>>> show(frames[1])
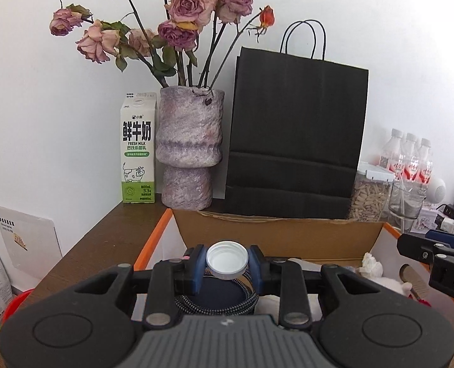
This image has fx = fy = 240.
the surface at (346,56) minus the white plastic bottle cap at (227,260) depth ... 31 cm
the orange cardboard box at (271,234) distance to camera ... 31 cm
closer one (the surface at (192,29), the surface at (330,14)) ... the surface at (192,29)
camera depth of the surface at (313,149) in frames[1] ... 42 cm
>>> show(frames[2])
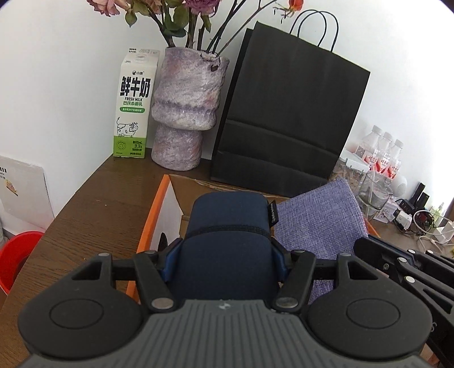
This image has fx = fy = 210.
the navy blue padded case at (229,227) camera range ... 12 cm
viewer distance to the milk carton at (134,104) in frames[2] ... 37 cm
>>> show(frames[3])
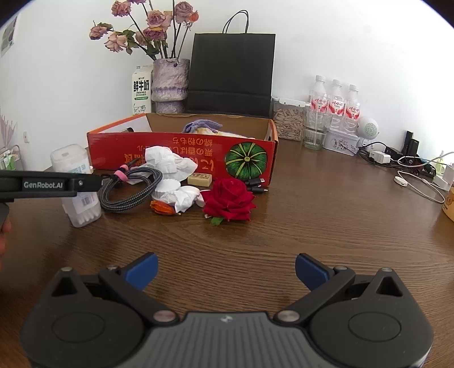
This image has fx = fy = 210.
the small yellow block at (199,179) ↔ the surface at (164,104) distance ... 47 cm
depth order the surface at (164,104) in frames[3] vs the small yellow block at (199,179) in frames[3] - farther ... the surface at (164,104) in frames[3]
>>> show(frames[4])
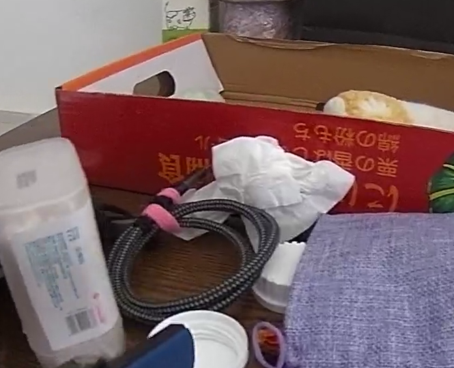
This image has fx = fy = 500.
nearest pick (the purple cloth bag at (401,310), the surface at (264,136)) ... the purple cloth bag at (401,310)
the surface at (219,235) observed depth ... 29 cm
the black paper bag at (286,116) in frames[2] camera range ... 38 cm
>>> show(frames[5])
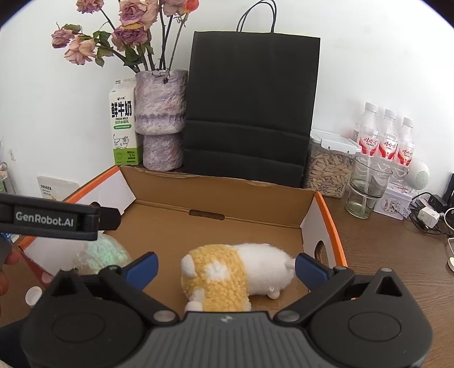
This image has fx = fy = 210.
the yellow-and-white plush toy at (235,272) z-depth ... 18 cm
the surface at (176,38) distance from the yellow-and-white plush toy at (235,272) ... 51 cm
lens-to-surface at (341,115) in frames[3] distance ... 57 cm
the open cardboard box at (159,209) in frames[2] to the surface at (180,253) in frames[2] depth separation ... 10 cm
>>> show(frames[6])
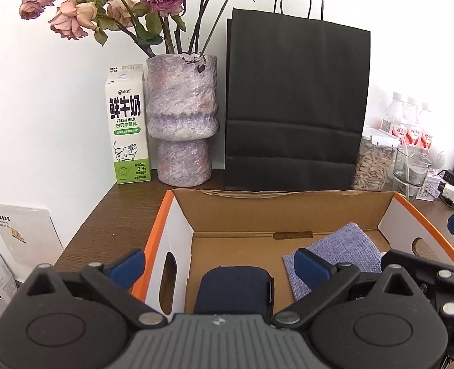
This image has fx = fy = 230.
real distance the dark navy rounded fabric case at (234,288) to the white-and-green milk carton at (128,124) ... 35 cm
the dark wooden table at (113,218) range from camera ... 34 cm
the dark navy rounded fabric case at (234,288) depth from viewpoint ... 19 cm
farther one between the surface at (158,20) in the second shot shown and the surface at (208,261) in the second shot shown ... the surface at (158,20) in the second shot shown
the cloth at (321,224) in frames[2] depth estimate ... 19 cm
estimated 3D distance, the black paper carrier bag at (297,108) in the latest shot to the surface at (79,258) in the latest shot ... 41 cm
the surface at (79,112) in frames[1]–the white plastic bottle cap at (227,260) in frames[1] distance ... 60 cm
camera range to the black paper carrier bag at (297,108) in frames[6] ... 37 cm
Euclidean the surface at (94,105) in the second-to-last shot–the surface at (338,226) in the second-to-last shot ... 78 cm
